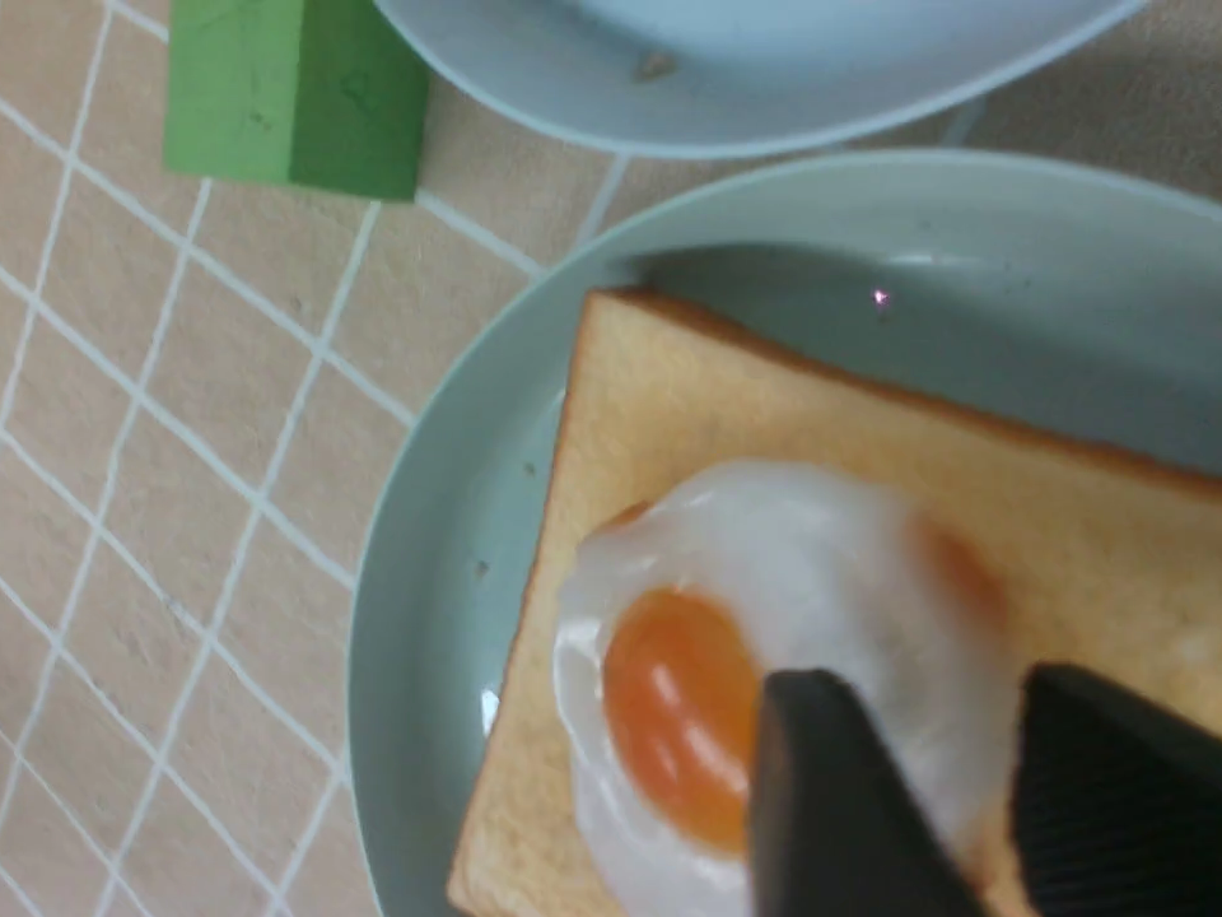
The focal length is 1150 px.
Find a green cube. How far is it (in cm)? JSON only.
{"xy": [297, 74], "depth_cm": 19.7}
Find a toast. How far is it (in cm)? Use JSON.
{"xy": [1111, 536], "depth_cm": 14.0}
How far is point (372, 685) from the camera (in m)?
0.220
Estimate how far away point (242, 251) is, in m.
0.257
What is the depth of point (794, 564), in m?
0.139
